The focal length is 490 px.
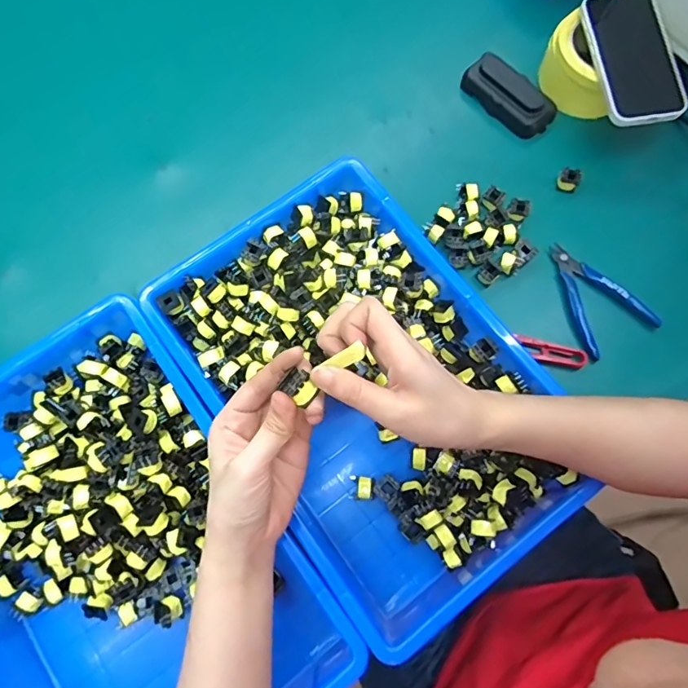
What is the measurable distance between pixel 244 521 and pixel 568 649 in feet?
0.94

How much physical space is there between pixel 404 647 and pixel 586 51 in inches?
22.38

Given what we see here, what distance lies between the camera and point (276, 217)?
470 millimetres

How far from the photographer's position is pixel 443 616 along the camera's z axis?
36.0 centimetres

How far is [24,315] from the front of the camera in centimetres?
51.5

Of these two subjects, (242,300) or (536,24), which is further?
(536,24)

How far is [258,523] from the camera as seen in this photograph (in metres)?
0.32

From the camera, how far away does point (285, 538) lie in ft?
1.24

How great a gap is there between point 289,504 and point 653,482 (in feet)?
0.86

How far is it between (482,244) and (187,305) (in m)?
0.29

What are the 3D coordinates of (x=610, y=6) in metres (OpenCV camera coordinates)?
(0.282, -0.356, 0.511)

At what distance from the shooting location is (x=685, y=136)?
1.707 ft

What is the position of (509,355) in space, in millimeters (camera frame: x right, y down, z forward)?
(142, 9, 416)

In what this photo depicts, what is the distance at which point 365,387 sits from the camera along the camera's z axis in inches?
11.66

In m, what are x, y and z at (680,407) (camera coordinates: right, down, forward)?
(0.247, 0.046, 0.355)

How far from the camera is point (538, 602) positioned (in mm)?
471

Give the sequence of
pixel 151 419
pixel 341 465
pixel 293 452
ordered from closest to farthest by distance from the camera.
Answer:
pixel 293 452 < pixel 151 419 < pixel 341 465

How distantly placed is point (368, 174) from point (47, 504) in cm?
39.9

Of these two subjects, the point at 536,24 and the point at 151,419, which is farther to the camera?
the point at 536,24

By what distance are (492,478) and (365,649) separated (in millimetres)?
166

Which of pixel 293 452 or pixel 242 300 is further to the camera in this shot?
pixel 242 300

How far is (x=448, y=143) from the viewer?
552 mm

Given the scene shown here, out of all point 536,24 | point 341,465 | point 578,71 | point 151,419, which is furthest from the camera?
point 536,24
